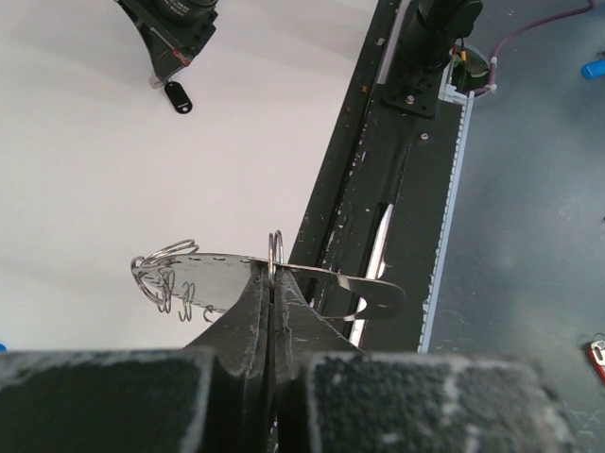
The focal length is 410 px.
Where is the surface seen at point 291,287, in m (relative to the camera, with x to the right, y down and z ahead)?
(-0.004, 0.018, 0.121)

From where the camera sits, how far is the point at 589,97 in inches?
22.99

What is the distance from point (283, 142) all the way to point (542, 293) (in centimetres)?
33.9

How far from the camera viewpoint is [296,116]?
0.511 metres

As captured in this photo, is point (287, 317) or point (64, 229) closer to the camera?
point (287, 317)

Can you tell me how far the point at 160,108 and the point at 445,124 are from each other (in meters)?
0.360

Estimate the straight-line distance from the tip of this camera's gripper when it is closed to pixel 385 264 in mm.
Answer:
316

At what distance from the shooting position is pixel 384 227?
0.464m

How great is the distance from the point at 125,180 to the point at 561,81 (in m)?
0.600

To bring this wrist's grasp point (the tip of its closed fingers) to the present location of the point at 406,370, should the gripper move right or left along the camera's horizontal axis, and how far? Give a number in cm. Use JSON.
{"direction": "right", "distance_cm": 2.0}

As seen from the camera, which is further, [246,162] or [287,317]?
[246,162]

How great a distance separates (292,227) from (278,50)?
10.17 inches

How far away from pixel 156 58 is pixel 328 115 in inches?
8.51

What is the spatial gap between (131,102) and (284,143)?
0.194 m

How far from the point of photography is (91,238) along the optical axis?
415 millimetres

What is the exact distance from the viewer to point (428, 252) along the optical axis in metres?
0.460

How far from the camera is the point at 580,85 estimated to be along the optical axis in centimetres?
59.0

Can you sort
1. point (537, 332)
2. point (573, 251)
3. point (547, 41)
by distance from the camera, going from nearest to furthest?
point (537, 332) < point (573, 251) < point (547, 41)

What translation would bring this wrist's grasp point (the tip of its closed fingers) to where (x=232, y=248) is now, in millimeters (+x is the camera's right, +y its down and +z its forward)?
(-66, 6, 286)

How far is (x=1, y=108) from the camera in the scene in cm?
45.6

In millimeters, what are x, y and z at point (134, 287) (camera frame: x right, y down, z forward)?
(-172, 62, 404)

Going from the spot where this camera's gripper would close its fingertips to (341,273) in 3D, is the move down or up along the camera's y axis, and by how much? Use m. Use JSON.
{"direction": "down", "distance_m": 0.031}

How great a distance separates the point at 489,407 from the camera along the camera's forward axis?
0.104 feet

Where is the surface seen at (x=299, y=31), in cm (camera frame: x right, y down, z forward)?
(-0.6, -27.2, 56.5)

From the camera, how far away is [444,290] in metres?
0.446

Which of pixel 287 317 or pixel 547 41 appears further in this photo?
pixel 547 41

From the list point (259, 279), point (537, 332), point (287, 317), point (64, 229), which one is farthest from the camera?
point (537, 332)
